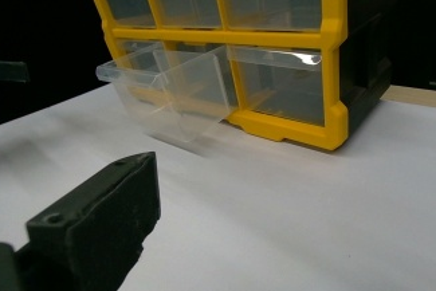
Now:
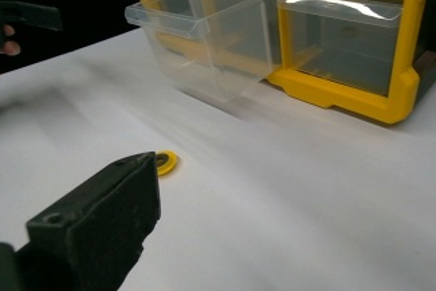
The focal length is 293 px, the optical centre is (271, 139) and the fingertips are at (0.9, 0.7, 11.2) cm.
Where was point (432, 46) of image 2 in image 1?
[359, 82]
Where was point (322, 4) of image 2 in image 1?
[263, 55]
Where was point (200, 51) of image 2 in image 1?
[164, 99]
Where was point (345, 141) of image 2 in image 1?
[294, 168]
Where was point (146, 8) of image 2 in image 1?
[116, 66]
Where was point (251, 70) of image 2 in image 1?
[212, 113]
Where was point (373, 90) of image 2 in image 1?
[315, 122]
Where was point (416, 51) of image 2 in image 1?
[341, 88]
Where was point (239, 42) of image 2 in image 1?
[203, 89]
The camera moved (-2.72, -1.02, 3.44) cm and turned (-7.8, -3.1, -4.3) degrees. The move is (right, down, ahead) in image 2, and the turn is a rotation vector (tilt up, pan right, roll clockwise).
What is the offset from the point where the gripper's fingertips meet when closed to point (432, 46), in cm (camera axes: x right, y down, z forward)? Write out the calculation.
Match in image 1: (359, 82)
Lens distortion: small
Without the rotation = (359, 82) rotated by (7.8, 3.1, 4.3) degrees = (386, 46)
Parallax in x = 386 - 432 = -46 px
Pixels from centre = 386 - 271 = 115 px
Depth = (focal length * move right - pixels from centre * move ahead) / parallax = (293 * (-2.72) - 115 * 3.44) / (-46) = (-796.96 - 395.6) / (-46) = -1192.56 / (-46) = 25.9 cm
Right of the camera: about 14.4 cm
Down from the camera: about -8.3 cm
Offset = (right, down, depth) - fingertips = (14.4, -8.3, 25.9) - (0.9, 0.7, 11.2) = (13.5, -9.0, 14.7) cm
Would the fingertips close on that exact spot? no
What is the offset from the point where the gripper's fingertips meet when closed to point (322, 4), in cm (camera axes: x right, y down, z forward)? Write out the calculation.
Match in image 1: (263, 55)
Lens distortion: small
Without the rotation = (263, 55) rotated by (7.8, 3.1, 4.3) degrees = (287, 10)
Parallax in x = 287 - 322 = -35 px
Pixels from centre = 287 - 271 = 16 px
Depth = (focal length * move right - pixels from centre * move ahead) / parallax = (293 * (-2.72) - 16 * 3.44) / (-35) = (-796.96 - 55.04) / (-35) = -852 / (-35) = 24.3 cm
Right of the camera = (x - centre x) * depth / focal length = (322 - 271) * 24.3 / 293 = 4.2 cm
Down from the camera = (y - centre y) * depth / focal length = (4 - 139) * 24.3 / 293 = -11.2 cm
Offset = (right, down, depth) - fingertips = (4.2, -11.2, 24.3) - (0.9, 0.7, 11.2) = (3.3, -11.9, 13.1) cm
Would the fingertips close on that exact spot? no
